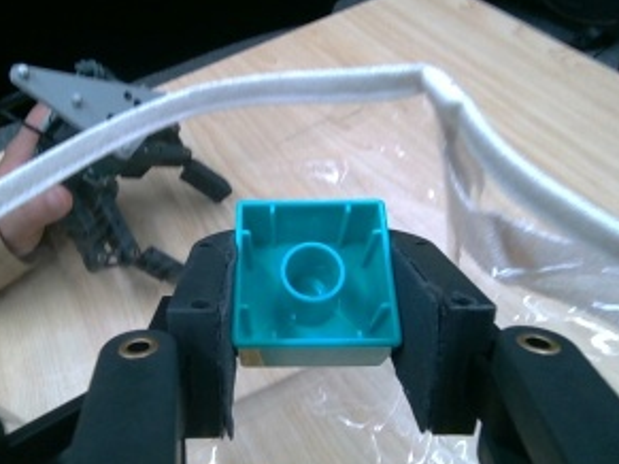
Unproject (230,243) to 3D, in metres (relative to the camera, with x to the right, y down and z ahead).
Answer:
(-0.017, 0.002, 0.097)

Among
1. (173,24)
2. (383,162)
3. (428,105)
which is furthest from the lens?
(173,24)

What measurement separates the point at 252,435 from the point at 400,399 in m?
0.091

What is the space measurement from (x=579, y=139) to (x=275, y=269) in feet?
1.262

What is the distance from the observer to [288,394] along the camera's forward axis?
28.3 centimetres

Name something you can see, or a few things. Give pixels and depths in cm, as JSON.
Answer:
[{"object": "teal brick", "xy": [313, 284], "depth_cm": 10.9}]

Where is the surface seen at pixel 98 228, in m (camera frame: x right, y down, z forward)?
(-0.136, -0.002, 0.287)

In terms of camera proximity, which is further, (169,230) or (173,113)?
(169,230)

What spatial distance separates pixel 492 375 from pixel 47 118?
294 millimetres

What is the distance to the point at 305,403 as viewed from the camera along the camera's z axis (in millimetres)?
280

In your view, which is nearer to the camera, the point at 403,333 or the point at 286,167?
the point at 403,333

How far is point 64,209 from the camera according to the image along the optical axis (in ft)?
0.891

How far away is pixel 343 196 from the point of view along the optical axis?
1.236ft

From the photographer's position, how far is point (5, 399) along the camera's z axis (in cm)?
28.5

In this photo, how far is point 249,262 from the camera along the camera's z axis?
0.104m

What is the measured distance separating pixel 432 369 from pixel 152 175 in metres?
0.369

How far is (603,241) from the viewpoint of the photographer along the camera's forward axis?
102mm

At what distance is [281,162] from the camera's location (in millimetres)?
403
